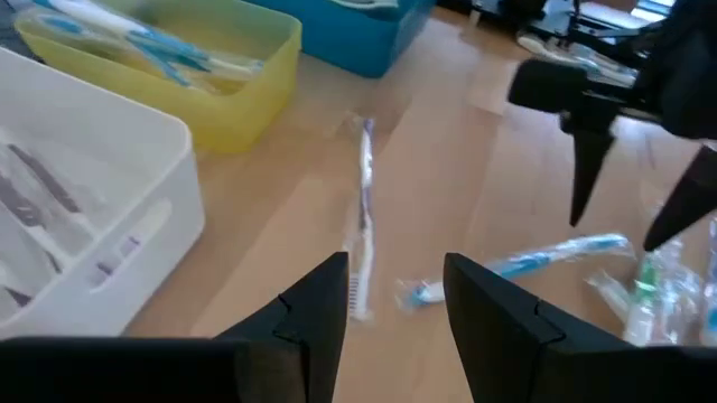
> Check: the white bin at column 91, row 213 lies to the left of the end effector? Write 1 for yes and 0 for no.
1
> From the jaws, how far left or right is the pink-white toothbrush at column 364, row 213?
Something like 0.008 meters to the left.
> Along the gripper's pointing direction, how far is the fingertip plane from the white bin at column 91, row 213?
0.123 meters in the pointing direction.
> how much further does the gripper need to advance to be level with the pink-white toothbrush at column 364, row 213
0.167 meters or so.
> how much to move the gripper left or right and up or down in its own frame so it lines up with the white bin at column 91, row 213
The gripper should go 0.188 meters to the left and 0.030 meters down.
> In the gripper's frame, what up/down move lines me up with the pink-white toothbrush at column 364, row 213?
Shift 0.047 meters down.
